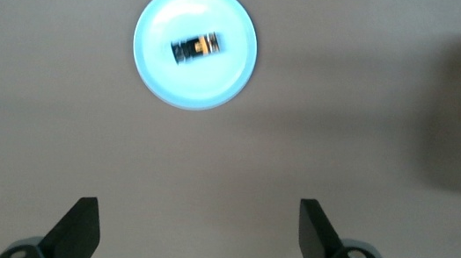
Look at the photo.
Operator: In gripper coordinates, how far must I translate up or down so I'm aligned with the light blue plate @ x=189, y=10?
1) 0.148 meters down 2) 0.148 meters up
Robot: 2
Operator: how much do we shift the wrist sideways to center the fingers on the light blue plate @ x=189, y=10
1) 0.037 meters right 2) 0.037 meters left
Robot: 2
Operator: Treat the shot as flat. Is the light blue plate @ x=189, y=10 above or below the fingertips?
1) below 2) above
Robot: 2
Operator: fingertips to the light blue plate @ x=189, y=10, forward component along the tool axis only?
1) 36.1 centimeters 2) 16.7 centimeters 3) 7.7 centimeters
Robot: 1
